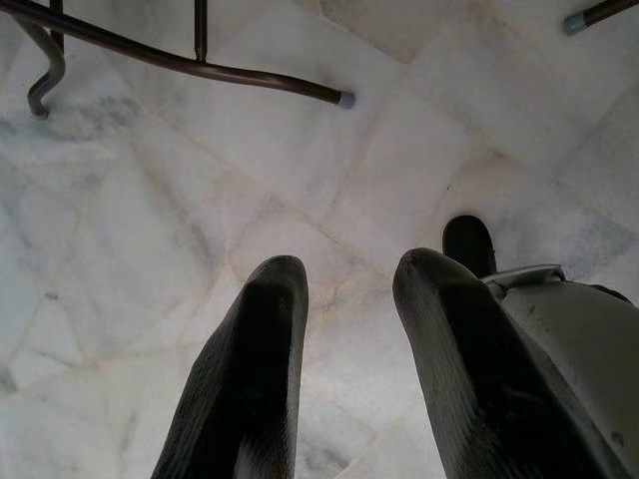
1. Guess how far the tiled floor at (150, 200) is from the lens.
76.2 cm
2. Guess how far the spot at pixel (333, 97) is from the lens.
63.2 cm
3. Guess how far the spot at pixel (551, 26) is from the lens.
59.6 cm
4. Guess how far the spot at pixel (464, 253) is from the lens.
61.1 cm
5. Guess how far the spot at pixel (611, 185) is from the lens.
59.2 cm
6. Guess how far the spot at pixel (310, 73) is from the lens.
67.3 cm
